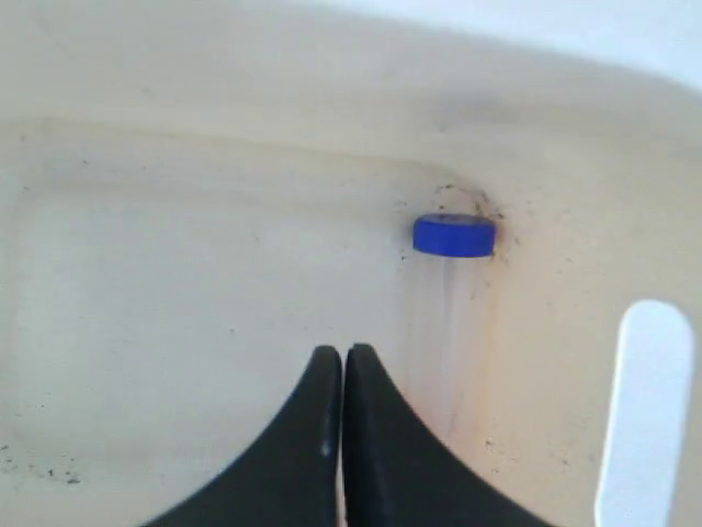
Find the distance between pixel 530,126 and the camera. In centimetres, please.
25.5 cm
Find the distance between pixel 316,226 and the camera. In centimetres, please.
24.1 cm
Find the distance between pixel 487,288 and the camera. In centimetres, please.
25.4 cm
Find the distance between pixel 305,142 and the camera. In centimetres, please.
23.5 cm
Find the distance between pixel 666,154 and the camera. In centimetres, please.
26.8 cm
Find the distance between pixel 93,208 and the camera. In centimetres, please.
22.5 cm
